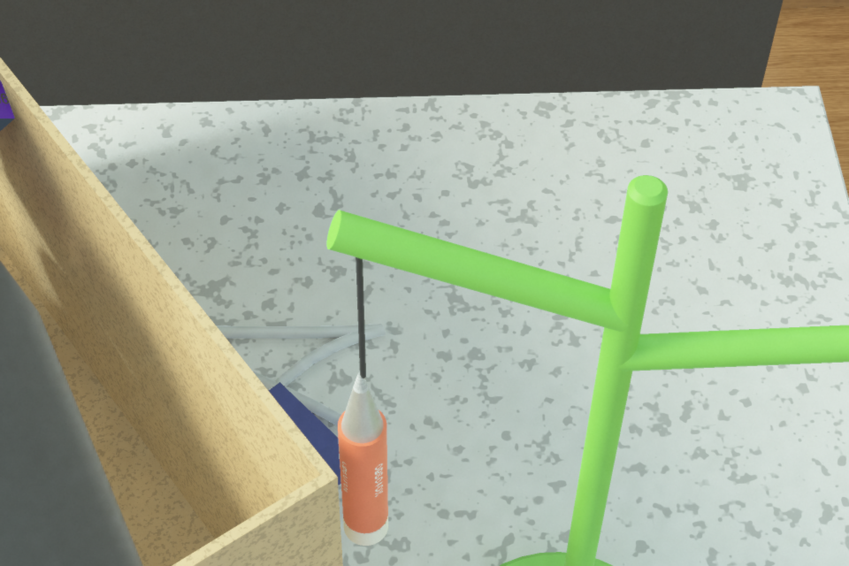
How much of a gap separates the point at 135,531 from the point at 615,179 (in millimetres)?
360

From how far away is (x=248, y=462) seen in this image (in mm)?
697

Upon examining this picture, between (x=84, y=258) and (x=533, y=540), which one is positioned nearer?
(x=84, y=258)

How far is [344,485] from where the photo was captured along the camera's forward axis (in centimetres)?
65.7

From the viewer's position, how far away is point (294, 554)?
63.2 centimetres

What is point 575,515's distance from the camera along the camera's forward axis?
675mm

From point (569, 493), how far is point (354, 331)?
0.153 metres

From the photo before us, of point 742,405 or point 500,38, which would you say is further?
point 500,38

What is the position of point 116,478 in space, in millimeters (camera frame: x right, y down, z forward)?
(-162, 103, 858)

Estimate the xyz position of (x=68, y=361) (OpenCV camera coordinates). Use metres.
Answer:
(-0.196, 0.043, 0.903)

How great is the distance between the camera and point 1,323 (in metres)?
0.269

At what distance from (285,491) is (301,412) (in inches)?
6.59

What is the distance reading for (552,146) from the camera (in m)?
1.008

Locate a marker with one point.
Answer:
[363,467]

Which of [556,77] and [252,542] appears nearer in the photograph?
[252,542]

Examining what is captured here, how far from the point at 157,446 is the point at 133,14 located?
1.348 feet

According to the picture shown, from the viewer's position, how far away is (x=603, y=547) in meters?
0.840

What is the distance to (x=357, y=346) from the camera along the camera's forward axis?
91.5cm
